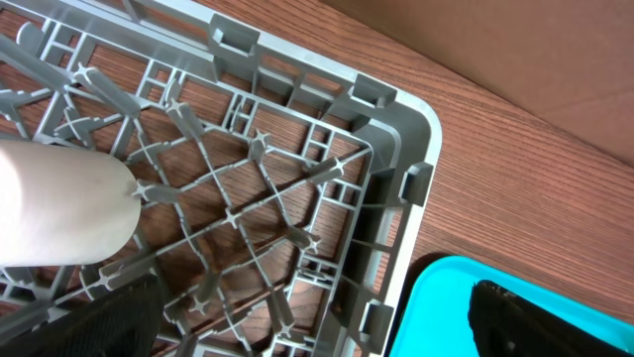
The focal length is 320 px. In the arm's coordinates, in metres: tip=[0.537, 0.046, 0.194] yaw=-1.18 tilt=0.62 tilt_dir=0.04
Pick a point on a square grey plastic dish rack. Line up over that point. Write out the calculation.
Square grey plastic dish rack: at (210, 50)
Spot straight below the gripper: (264, 243)
Error right in the picture ≈ -0.045 m
Error up in the picture ≈ 0.137 m
Picture right, in the arm's axes = (cos(yaw), sin(yaw)) = (cos(-1.18), sin(-1.18)) = (0.381, -0.925)
Picture up, in the arm's axes = (-sin(yaw), cos(yaw)) = (0.925, 0.381)
Move = error right × picture right + error up × picture up = -0.045 × (0.381, -0.925) + 0.137 × (0.925, 0.381) = (0.110, 0.094) m
Target = tip + move = (0.537, 0.046) + (0.110, 0.094) = (0.647, 0.140) m
Length of the move = √(0.110² + 0.094²) = 0.145 m
Lined up to begin with (within 0.02 m)? 0.145 ≥ 0.02, so no
